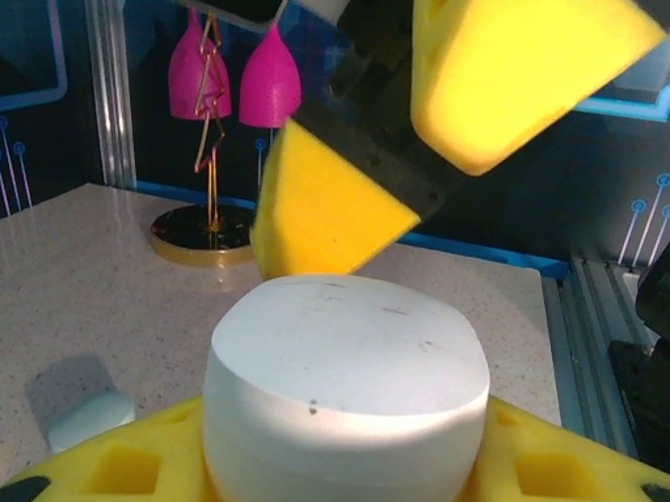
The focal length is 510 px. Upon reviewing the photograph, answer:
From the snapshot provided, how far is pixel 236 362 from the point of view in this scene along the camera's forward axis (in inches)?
2.58

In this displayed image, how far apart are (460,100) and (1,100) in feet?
2.463

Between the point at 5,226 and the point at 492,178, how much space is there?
0.652 m

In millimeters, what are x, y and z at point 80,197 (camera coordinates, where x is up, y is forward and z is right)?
(82, 769, -386)

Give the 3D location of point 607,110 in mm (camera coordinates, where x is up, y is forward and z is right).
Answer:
(174, 623, 337)

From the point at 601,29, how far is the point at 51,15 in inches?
31.95

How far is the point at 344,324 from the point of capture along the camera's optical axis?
7.6cm

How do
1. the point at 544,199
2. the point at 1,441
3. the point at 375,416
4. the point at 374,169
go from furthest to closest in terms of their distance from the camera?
the point at 544,199 > the point at 1,441 > the point at 374,169 > the point at 375,416

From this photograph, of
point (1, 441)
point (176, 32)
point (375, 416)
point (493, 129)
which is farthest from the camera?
point (176, 32)

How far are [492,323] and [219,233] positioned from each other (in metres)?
0.343

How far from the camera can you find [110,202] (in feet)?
2.499

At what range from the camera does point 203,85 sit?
2.107 feet

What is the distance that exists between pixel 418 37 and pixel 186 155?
2.602ft

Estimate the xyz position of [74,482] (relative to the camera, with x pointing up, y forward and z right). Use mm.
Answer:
(-28, 61, -31)

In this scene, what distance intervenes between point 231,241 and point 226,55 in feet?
0.932

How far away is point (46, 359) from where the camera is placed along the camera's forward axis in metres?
0.438

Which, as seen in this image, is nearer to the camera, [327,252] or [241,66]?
[327,252]

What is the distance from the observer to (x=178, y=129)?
2.678ft

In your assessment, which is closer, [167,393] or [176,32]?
[167,393]

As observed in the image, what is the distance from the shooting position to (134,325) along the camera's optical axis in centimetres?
49.2

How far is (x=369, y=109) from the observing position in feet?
0.600

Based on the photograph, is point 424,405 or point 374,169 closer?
point 424,405

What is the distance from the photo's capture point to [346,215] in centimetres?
16.4
